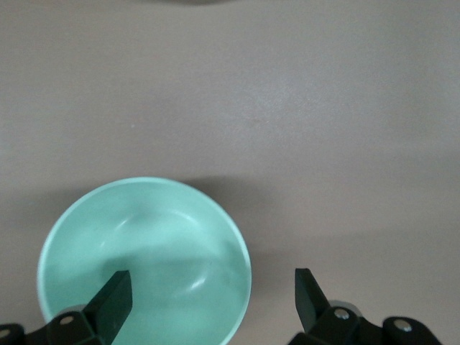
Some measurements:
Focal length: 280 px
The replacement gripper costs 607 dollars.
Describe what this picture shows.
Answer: A mint-green bowl sits on a plain greyish surface, with two black gripper fingers visible at the bottom edge.
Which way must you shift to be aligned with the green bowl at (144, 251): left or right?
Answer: left
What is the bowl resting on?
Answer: A plain greyish surface
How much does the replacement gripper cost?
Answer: 607 dollars
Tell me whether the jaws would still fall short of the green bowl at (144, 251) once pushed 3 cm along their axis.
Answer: yes
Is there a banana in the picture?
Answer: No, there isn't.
